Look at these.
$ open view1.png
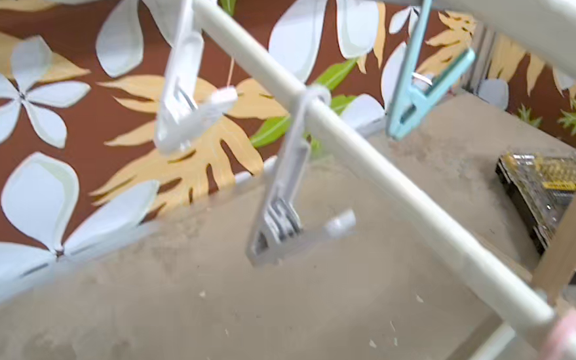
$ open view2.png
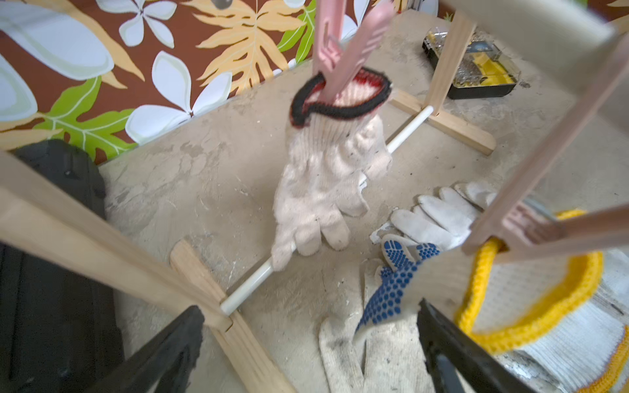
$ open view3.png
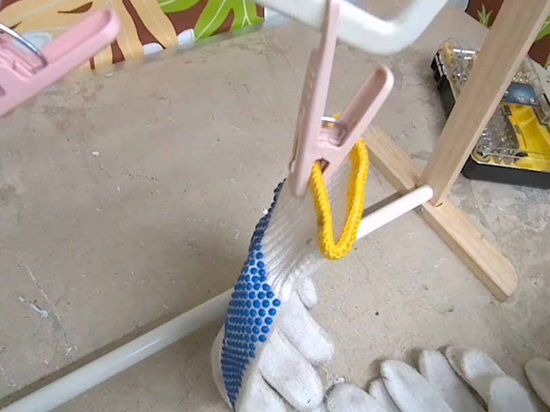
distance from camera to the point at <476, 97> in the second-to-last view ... 408 mm.
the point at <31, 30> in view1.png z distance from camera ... 359 mm.
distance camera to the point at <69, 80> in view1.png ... 396 mm.
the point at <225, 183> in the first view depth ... 575 mm.
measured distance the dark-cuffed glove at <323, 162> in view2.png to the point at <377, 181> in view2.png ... 196 mm.
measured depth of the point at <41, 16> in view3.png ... 468 mm.
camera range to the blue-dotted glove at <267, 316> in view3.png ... 204 mm.
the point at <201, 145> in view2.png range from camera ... 395 mm.
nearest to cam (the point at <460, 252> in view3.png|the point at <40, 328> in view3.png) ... The point at <40, 328> in view3.png.
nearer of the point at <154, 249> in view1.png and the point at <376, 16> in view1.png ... The point at <154, 249> in view1.png.
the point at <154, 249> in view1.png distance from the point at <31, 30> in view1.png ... 217 mm.
